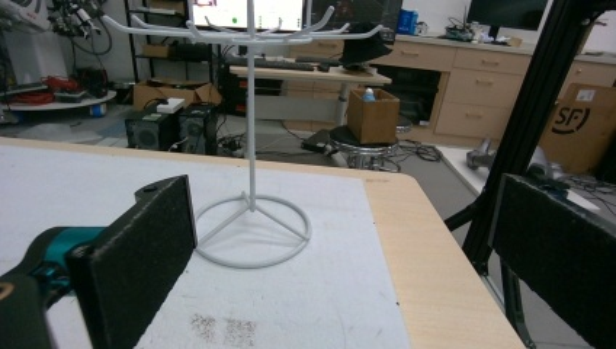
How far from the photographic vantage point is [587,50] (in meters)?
2.838

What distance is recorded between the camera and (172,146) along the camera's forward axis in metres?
1.715

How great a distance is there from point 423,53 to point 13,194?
2705 mm

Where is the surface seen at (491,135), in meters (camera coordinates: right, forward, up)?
(1.638, 2.800, 0.337)

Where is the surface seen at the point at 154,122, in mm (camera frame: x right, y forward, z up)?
(-765, 1572, 254)

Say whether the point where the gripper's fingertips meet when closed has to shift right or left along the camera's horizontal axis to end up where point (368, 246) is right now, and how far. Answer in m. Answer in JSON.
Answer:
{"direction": "right", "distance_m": 0.059}

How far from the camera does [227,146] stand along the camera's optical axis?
87.89 inches

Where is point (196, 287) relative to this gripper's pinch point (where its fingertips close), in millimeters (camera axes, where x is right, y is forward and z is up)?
(-107, 165, -93)

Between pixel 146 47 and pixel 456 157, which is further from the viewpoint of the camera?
pixel 146 47

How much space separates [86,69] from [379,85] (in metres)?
2.756

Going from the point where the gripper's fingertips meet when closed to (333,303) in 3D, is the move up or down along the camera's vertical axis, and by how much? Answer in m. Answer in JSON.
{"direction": "down", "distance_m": 0.106}

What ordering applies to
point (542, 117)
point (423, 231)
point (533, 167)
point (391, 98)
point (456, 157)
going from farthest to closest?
point (456, 157) → point (533, 167) → point (391, 98) → point (542, 117) → point (423, 231)

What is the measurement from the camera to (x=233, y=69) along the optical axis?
1450 millimetres

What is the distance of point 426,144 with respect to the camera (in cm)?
283.8

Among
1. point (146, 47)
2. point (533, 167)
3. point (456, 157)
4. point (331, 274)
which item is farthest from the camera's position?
point (146, 47)

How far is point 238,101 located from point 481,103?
215.3 centimetres

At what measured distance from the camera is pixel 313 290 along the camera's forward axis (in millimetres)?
287

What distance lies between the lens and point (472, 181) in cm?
206.5

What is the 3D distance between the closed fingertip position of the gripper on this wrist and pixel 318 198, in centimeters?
33.2

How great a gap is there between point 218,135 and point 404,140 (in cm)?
160.6

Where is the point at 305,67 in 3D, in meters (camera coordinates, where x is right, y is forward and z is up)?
(-0.011, 1.646, 0.553)

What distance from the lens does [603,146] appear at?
7.683 ft

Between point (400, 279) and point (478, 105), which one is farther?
point (478, 105)

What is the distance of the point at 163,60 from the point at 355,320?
3496mm

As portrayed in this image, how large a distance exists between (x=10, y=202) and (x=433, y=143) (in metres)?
2.913

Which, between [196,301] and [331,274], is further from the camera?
[331,274]

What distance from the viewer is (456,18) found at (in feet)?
9.292
